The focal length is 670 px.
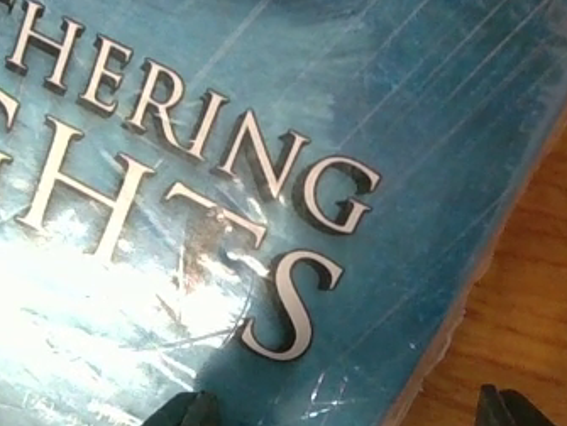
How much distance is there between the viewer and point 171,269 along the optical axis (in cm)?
9.6

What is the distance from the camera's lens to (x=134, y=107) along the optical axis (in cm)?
9.2

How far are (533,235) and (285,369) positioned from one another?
42 mm

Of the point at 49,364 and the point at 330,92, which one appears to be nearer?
the point at 330,92

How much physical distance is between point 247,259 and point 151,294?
0.016 metres

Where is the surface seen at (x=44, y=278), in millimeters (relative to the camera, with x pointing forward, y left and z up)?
(102, 35, -10)

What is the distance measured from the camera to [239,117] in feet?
0.289

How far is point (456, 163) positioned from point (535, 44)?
1.7cm

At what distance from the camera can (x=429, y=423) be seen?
10.9cm

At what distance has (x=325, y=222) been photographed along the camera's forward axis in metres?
0.088

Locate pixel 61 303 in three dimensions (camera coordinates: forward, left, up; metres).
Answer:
(0.102, 0.033, -0.013)

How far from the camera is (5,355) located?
10.7 centimetres

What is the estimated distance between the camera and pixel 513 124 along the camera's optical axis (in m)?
0.080

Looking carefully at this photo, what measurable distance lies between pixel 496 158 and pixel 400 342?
28mm

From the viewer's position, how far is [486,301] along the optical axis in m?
0.103
